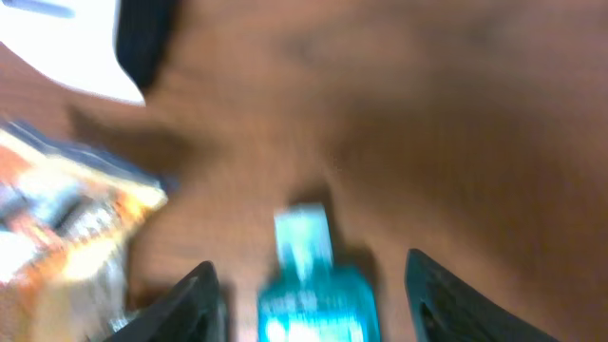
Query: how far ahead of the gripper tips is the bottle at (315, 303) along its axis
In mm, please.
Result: 50mm
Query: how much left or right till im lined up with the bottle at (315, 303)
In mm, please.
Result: Right: 8mm
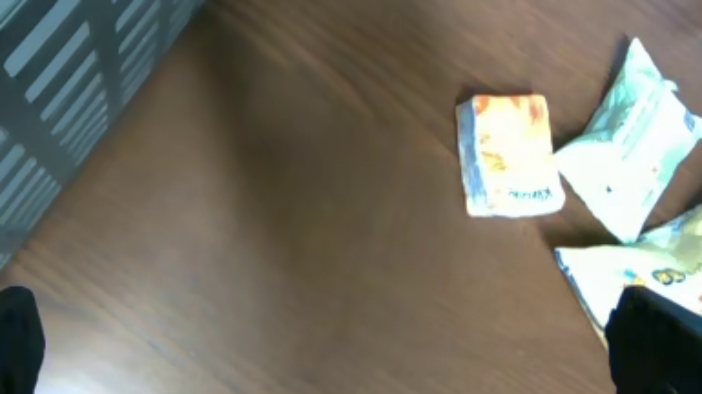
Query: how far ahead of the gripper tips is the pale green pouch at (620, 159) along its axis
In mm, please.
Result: 251mm
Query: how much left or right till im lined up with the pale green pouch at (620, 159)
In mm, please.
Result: Right: 190mm
